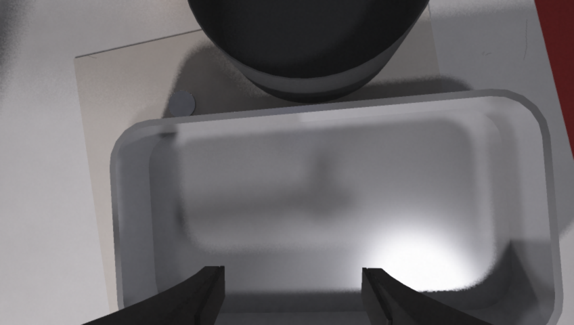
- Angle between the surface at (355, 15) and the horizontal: 0 degrees
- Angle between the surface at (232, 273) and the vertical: 90 degrees
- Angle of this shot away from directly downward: 7 degrees
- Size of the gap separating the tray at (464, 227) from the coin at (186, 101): 0.8 cm
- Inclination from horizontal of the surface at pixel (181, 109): 0 degrees
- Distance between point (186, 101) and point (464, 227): 25.1 cm
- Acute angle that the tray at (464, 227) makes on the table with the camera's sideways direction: 4 degrees
